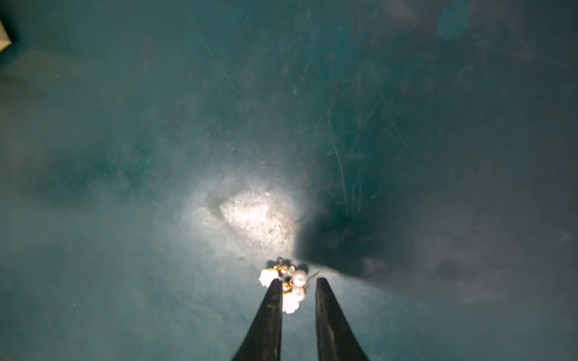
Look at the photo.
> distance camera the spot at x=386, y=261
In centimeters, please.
10.7 centimetres
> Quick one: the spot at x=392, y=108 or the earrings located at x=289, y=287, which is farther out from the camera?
The earrings located at x=289, y=287
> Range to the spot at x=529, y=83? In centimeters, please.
8.0 centimetres
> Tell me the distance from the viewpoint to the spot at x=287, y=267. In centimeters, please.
11.7 centimetres
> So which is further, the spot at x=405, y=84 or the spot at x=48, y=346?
The spot at x=48, y=346
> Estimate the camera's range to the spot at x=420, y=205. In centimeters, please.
9.8 centimetres
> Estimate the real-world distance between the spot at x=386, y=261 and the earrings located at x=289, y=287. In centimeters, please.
5.5 centimetres
